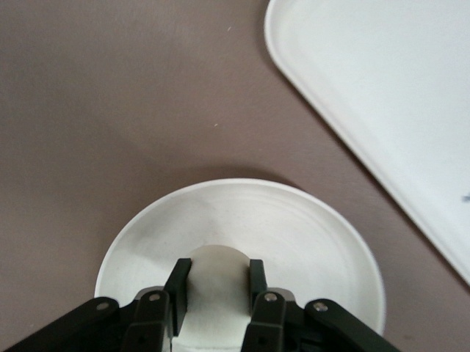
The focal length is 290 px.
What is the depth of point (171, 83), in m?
0.187
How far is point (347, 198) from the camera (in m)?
0.201
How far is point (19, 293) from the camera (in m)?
0.219
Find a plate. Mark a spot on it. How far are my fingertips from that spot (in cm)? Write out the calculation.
Where the fingertips would meet: at (219, 286), depth ≈ 16.4 cm
Plate: at (316, 257), depth ≈ 20.4 cm
Forward = object depth - fingertip depth = 20.4 - 16.4 = 4.0 cm
Right of the fingertips ≈ 6.7 cm
Down from the fingertips ≈ -0.6 cm
Distance = √(forward² + right² + down²) = √(4.0² + 6.7² + (-0.6)²) = 7.8 cm
